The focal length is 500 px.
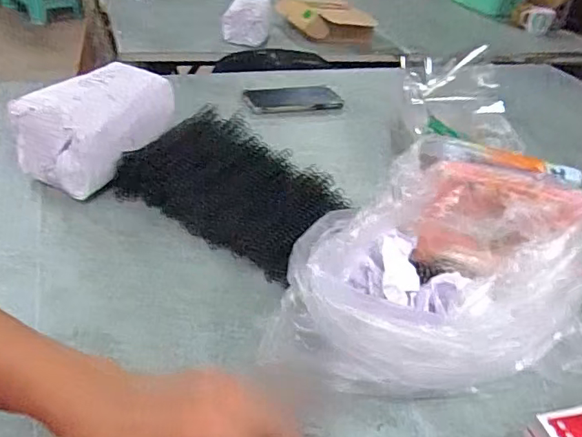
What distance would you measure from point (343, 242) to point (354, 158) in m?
0.380

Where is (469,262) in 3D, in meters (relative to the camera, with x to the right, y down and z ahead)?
(0.200, 0.050, 0.563)

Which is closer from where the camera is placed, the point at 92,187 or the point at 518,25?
the point at 92,187

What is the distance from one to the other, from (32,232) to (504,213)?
51.2 centimetres

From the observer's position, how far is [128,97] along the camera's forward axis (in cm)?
63.2

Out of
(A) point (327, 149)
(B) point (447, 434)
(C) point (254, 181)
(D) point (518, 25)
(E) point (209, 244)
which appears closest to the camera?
(B) point (447, 434)

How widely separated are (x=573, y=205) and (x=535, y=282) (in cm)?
11.5

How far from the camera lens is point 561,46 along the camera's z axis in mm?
2163

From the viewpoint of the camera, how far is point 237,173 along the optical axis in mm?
637

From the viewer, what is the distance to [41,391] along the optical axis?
256 mm

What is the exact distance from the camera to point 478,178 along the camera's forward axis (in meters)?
0.531

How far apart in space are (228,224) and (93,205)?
167mm

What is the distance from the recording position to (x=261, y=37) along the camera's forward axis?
164.5cm

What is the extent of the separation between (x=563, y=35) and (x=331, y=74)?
1858 mm

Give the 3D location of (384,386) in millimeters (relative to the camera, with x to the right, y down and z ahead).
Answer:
(79, 143, 428)

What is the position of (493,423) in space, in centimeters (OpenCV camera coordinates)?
(16.8, 16.9, 41.6)

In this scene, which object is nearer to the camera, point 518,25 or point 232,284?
point 232,284

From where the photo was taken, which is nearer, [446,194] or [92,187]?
[446,194]

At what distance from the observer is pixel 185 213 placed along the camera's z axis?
2.002 feet

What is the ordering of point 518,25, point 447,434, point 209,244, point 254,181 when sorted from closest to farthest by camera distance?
point 447,434
point 209,244
point 254,181
point 518,25

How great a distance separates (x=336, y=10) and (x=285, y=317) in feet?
5.115

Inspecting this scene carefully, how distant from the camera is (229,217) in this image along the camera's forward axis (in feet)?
1.975

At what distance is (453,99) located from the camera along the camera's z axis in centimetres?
84.4
